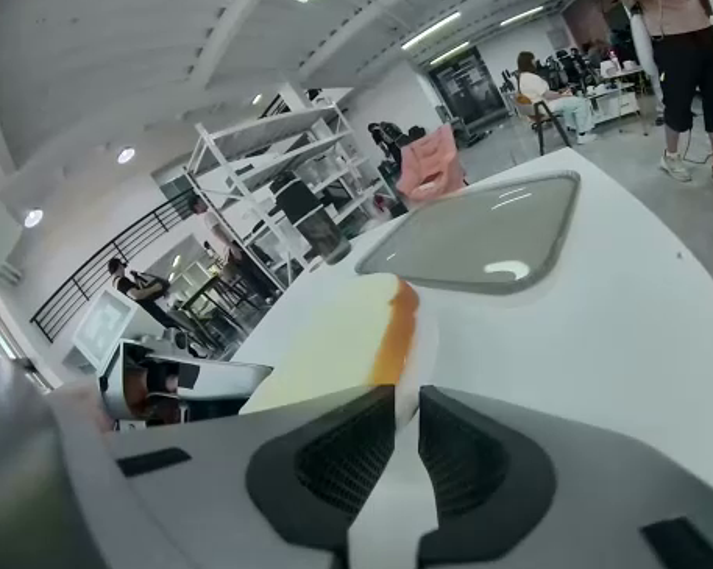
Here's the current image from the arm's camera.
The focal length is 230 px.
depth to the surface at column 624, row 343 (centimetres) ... 9
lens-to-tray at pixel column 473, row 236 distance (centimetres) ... 29
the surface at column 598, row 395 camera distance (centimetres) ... 8
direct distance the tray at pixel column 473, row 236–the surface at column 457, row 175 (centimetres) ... 200
